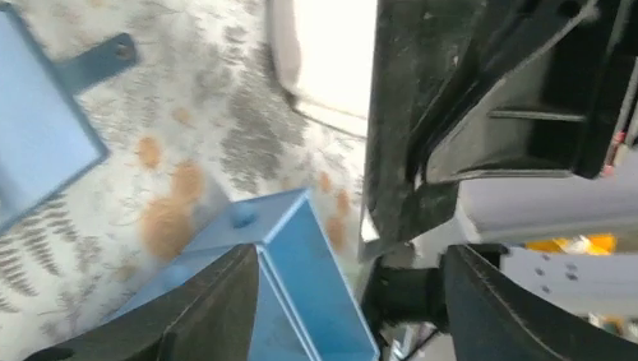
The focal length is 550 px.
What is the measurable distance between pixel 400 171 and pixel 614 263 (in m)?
0.402

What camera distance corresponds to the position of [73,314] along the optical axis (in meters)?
0.332

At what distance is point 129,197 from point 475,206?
682mm

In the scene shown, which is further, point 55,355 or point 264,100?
point 264,100

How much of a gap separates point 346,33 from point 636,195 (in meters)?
0.545

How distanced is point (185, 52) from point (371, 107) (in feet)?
1.012

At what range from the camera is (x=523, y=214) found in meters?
0.908

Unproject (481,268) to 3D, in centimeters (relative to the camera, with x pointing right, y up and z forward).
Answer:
(3.5, -1.9, 11.6)

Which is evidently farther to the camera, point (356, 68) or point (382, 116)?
point (356, 68)

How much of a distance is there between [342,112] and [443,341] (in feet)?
1.187

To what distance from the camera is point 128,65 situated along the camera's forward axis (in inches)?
15.30

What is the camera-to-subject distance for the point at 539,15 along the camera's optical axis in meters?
0.189

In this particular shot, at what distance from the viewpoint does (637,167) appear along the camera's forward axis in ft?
2.556

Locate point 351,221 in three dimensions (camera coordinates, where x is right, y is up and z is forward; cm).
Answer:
(3.7, -4.5, 61.3)

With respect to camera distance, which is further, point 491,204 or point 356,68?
point 491,204

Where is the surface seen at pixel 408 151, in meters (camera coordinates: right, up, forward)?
(0.030, 0.010, 0.183)

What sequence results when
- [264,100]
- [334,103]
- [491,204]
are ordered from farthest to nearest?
[491,204]
[334,103]
[264,100]

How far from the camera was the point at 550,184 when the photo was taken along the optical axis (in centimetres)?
85.1

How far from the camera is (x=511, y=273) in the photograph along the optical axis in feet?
1.753

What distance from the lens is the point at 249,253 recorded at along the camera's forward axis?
140 mm

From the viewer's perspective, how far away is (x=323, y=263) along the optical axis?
1.461 feet

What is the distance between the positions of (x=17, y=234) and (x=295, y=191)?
0.182 metres

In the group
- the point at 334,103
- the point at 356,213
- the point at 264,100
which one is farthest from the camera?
the point at 356,213
